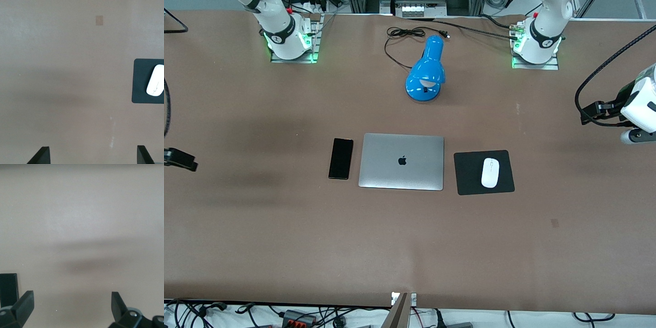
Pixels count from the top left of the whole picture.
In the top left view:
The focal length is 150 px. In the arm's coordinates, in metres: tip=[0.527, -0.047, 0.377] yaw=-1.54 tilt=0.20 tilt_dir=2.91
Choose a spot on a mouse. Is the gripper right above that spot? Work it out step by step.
Mouse: at (158, 80)
Where the gripper would land: (106, 80)
Error right in the picture ≈ 0.179 m
Error up in the picture ≈ 0.003 m
Picture right, in the arm's axes = (cos(yaw), sin(yaw)) = (cos(-1.54), sin(-1.54)) = (0.031, -1.000)
Picture up, in the arm's axes = (-sin(yaw), cos(yaw)) = (1.000, 0.031)
Move = error right · picture right + error up · picture up = 0.179 · (0.031, -1.000) + 0.003 · (1.000, 0.031) = (0.009, -0.179) m
Target = tip + move = (0.527, -0.047) + (0.009, -0.179) = (0.536, -0.226) m
Length of the move = √(0.009² + (-0.179)²) = 0.179 m
Lined up (within 0.02 m)? 0.179 ≥ 0.02, so no
